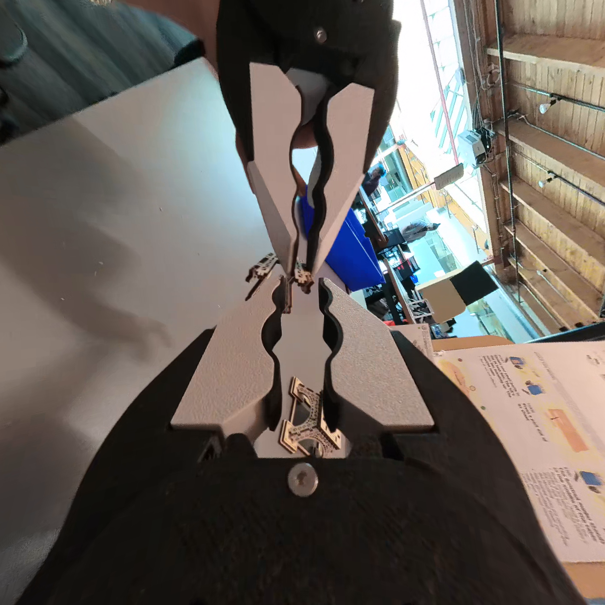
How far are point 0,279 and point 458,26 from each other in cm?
596.4

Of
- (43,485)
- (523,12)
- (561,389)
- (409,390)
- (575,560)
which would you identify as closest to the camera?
(409,390)

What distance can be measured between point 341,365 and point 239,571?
0.051m

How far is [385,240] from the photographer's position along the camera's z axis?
367.2cm

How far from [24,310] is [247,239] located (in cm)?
26.4

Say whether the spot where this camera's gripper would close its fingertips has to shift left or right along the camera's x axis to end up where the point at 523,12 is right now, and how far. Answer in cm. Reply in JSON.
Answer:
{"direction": "right", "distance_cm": 287.6}

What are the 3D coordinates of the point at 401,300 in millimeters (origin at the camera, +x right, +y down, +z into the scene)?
(800, -19, 2056)

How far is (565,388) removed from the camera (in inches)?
16.54

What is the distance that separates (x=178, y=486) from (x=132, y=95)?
390mm

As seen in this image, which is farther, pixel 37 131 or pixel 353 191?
pixel 37 131

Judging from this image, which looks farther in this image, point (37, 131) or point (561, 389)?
point (561, 389)

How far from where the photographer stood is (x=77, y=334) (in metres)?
0.151

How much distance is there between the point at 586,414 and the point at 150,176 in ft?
2.230

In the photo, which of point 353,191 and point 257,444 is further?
point 257,444

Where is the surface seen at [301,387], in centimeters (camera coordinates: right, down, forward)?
(-0.1, 10.4, 31.2)

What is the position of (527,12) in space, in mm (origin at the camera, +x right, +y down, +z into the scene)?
(2882, -3717, 3249)

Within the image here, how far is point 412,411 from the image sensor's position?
0.066m

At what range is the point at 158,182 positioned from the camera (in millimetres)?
261

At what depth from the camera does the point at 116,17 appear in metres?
1.490

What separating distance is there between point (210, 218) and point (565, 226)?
6.030 m

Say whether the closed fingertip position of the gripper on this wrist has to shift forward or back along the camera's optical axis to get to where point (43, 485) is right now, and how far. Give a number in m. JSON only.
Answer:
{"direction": "back", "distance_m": 0.035}

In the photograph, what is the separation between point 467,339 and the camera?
0.493 m

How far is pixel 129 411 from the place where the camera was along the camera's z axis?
0.066 metres

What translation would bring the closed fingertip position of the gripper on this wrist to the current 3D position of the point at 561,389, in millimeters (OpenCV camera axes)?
(428, 158, 267)

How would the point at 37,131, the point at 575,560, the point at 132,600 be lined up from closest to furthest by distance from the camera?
the point at 132,600 → the point at 37,131 → the point at 575,560

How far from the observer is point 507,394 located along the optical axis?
421 mm

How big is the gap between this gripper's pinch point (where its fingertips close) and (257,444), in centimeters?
17.1
